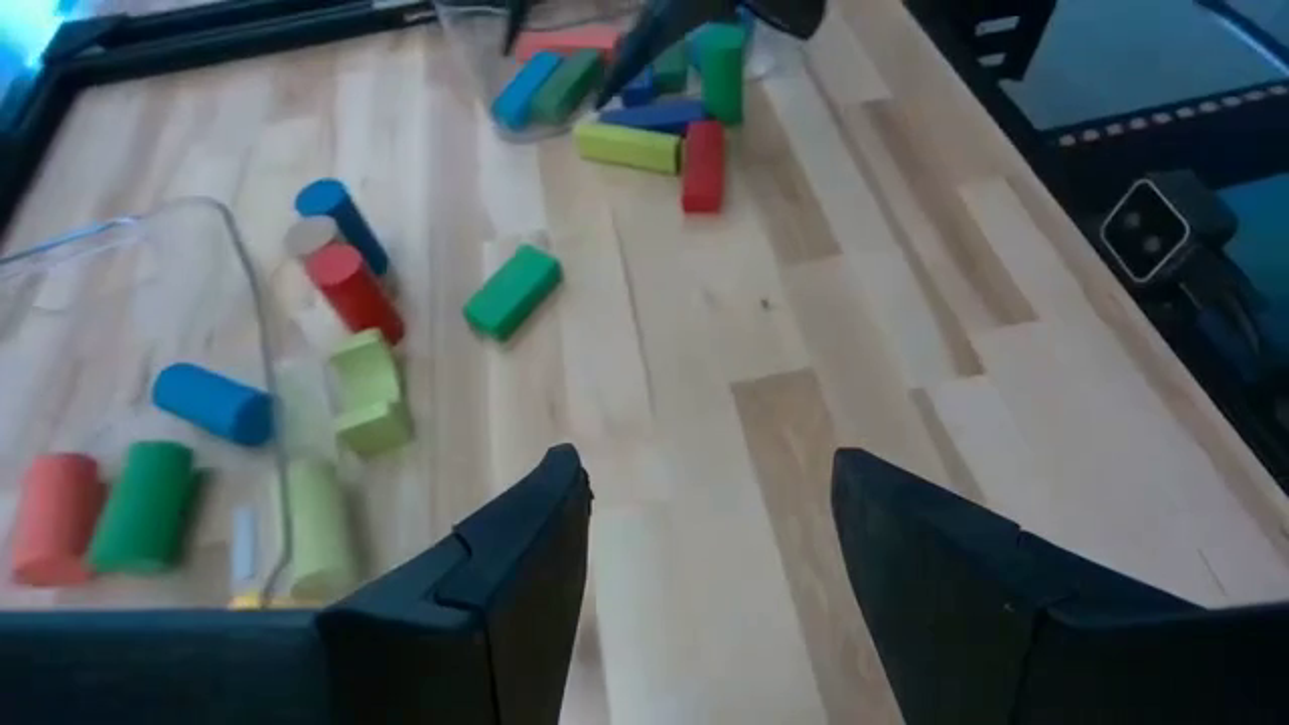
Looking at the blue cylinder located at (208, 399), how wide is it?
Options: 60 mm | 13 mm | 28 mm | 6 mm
28 mm

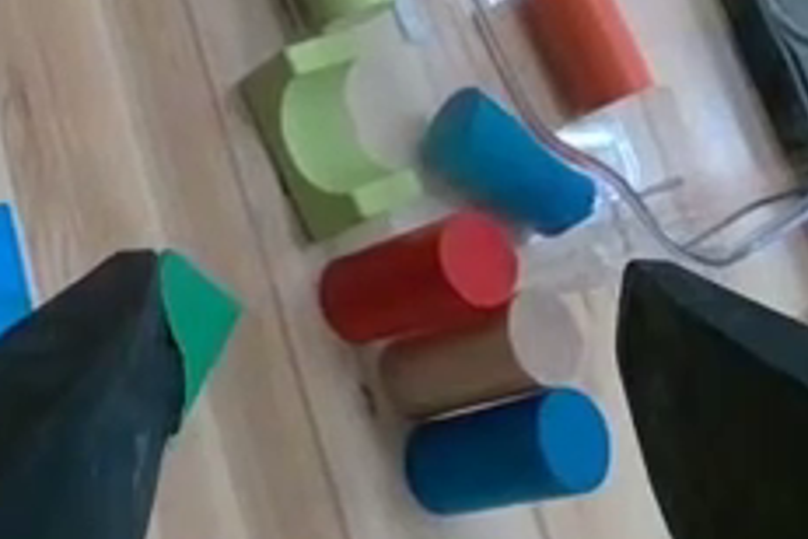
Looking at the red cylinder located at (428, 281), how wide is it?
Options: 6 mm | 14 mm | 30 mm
30 mm

